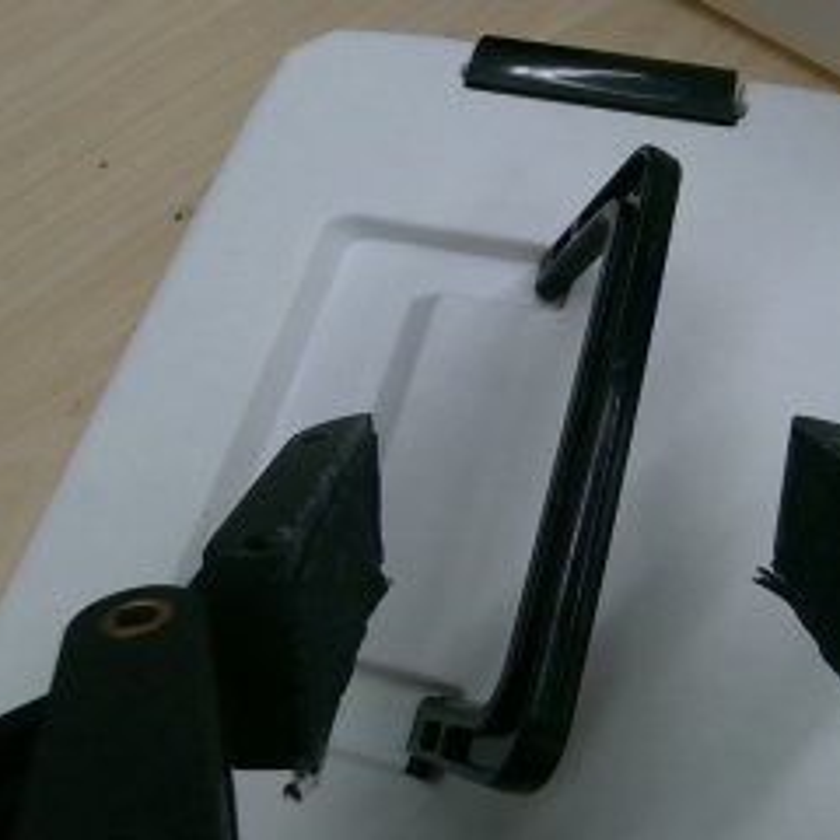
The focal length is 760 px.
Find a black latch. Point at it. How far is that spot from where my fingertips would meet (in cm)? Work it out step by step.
Where the fingertips would meet: at (579, 471), depth ≈ 11.4 cm
Black latch: at (607, 82), depth ≈ 18.7 cm
Ahead = object depth − fingertip depth = 18.7 − 11.4 = 7.3 cm
Right of the fingertips ≈ 1.3 cm
Down from the fingertips ≈ -9.1 cm
Distance = √(ahead² + right² + down²) = √(7.3² + 1.3² + (-9.1)²) = 11.7 cm
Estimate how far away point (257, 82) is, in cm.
23.6
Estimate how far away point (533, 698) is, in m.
0.098
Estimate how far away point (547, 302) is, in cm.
17.0
